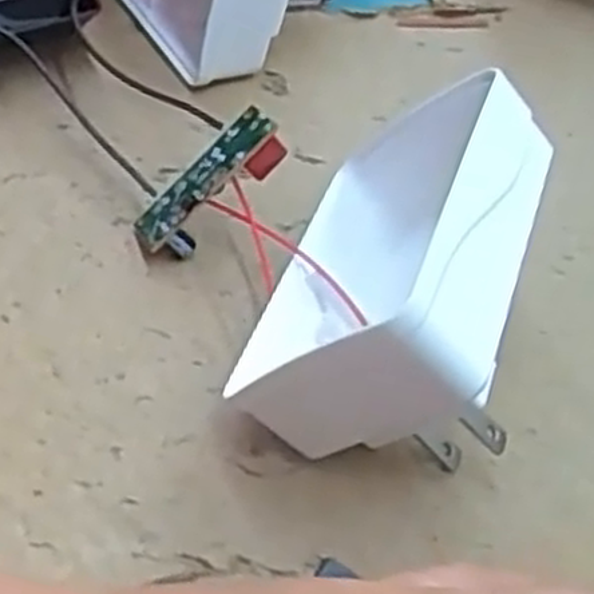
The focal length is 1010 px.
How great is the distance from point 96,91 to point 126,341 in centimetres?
10.8

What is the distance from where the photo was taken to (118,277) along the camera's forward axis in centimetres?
25.6

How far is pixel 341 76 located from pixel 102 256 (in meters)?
0.113

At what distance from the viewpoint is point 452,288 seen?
193 millimetres

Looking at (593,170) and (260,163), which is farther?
(593,170)

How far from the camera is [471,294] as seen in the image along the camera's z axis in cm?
19.8

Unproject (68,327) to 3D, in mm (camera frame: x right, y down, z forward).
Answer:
(-55, 7, 241)

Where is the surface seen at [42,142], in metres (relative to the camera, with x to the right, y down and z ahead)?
(-0.074, -0.045, 0.288)

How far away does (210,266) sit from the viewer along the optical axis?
0.260m

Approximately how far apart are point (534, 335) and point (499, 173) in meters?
0.055

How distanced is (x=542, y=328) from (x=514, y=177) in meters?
0.051

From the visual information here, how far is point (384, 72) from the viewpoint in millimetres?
332

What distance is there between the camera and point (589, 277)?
0.907ft

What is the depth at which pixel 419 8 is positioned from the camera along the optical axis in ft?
1.178

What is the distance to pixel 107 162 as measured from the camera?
0.924ft

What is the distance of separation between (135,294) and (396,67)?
0.132 m

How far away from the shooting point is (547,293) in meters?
0.272

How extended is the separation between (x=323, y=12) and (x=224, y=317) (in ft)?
0.490

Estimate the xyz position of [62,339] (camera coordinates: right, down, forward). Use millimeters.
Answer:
(-56, 10, 238)
